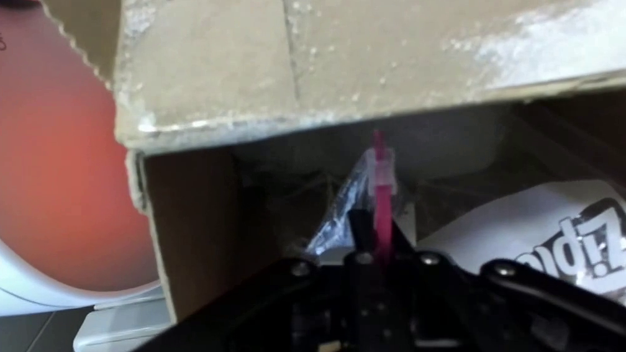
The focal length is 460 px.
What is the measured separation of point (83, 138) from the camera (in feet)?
0.76

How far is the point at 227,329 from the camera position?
9.5 centimetres

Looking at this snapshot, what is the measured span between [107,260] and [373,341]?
192mm

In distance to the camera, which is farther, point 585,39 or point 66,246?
point 66,246

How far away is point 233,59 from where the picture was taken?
4.86 inches

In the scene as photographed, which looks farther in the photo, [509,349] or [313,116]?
[313,116]

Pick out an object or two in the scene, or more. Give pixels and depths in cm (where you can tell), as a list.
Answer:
- rounded appliance panel (44, 215): 20.4 cm
- pink strip (382, 210): 14.7 cm
- orange box (194, 233)

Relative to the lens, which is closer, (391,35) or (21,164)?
(391,35)

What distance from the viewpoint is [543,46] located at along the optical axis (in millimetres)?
123

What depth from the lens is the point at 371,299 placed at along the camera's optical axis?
101 millimetres

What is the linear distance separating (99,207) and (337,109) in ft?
0.57

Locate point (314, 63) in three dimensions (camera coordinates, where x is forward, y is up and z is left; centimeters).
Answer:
(12.3, 3.0, 0.0)

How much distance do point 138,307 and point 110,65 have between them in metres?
0.33

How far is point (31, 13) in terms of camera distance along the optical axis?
20.3cm

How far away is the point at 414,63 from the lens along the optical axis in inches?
4.81

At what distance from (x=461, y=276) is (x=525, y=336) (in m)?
0.03

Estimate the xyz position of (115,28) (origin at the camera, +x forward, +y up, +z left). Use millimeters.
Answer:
(130, 43, 57)

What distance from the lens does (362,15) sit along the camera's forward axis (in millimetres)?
128
